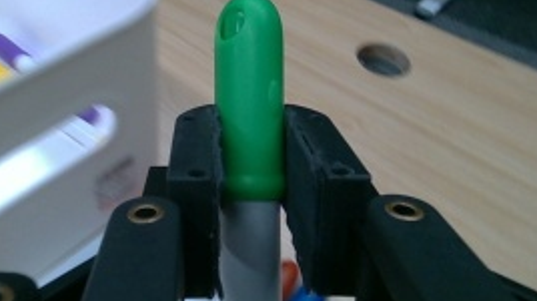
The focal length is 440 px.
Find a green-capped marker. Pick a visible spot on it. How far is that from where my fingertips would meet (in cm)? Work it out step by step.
Where the fingertips would meet: pixel (248, 135), depth ≈ 11.2 cm
Green-capped marker: pixel (247, 35), depth ≈ 9.6 cm
Forward = object depth − fingertip depth = 9.6 − 11.2 = -1.6 cm
Right of the fingertips ≈ -0.1 cm
Down from the fingertips ≈ -2.3 cm
Total distance = √(forward² + right² + down²) = √((-1.6)² + (-0.1)² + (-2.3)²) = 2.8 cm
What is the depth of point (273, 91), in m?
0.097
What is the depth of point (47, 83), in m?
0.157
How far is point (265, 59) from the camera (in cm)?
9.6
